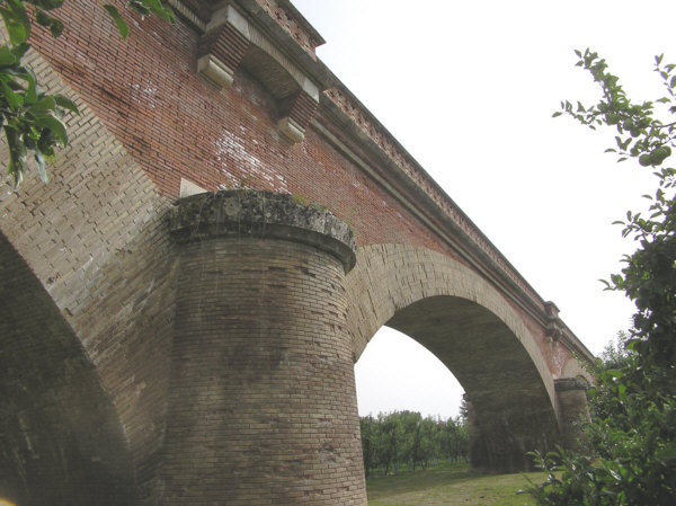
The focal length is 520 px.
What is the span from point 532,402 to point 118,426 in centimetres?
1316

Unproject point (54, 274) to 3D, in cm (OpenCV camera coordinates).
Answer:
(-170, 13, 308)

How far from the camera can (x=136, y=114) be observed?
3922 mm

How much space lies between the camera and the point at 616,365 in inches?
419

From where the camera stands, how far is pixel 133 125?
12.7ft

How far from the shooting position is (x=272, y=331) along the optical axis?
3521mm

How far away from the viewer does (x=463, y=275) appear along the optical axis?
9492 mm

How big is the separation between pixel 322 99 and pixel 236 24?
5.29ft

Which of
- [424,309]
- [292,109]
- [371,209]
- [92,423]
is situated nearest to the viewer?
[92,423]

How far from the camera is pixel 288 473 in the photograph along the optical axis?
319cm

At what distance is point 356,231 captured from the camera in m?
6.31

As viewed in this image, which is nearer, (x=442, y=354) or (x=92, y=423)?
(x=92, y=423)

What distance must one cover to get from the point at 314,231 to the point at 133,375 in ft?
5.32

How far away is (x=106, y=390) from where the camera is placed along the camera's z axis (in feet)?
10.5

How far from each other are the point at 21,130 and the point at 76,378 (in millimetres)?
2251

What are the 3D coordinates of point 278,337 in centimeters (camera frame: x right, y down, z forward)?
(-40, 58, 353)

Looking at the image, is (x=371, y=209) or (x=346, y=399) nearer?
(x=346, y=399)

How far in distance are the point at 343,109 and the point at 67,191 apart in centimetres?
397

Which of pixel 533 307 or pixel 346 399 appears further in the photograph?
pixel 533 307

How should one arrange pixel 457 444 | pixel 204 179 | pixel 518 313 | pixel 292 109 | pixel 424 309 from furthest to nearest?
pixel 457 444 > pixel 518 313 > pixel 424 309 > pixel 292 109 > pixel 204 179

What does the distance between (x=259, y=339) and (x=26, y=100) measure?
7.57 ft

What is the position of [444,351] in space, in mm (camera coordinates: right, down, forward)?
(2673, 2461, 12938)

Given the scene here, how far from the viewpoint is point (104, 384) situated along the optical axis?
126 inches
